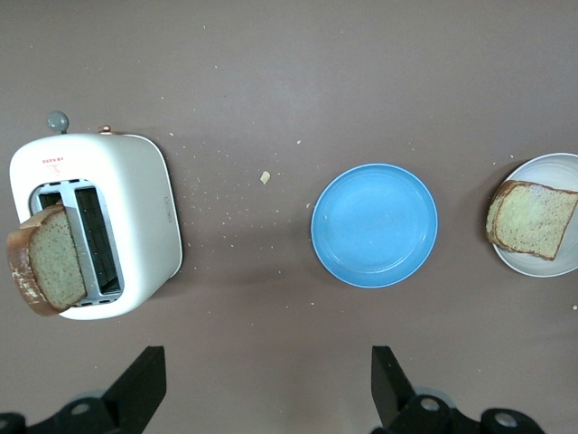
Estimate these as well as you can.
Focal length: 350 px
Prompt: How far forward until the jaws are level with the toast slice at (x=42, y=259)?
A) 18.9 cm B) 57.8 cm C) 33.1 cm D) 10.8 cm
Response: A

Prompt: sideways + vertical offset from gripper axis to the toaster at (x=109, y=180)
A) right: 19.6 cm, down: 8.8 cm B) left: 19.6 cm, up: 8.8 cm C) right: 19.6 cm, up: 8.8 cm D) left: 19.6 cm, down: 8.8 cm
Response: B

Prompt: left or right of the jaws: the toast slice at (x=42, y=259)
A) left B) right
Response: A

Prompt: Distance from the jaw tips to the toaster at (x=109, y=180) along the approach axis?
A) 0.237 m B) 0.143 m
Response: A

